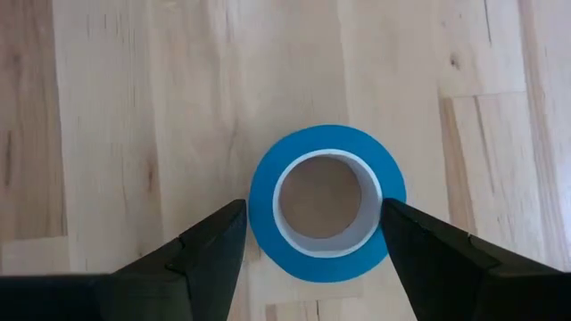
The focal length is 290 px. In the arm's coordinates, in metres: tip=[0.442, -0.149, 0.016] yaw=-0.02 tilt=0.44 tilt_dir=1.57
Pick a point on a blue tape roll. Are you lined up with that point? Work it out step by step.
Blue tape roll: pixel (345, 138)
Spot straight below the gripper: (315, 205)
Gap right in the image ≈ 0.010 m
Gap up in the image ≈ 0.027 m
Image right, in the arm's axes = (cos(yaw), sin(yaw)) = (cos(-0.02), sin(-0.02)) = (1.000, -0.020)
Image up, in the arm's axes = (-sin(yaw), cos(yaw)) = (0.020, 1.000)
Move = gap right × image right + gap up × image up = 0.010 × (1.000, -0.020) + 0.027 × (0.020, 1.000) = (0.011, 0.027) m
New position = tip + move = (0.442, -0.149) + (0.011, 0.027) = (0.453, -0.122) m
Length of the move = √(0.011² + 0.027²) = 0.029 m
Lined up (within 0.02 m)? 0.029 ≥ 0.02, so no
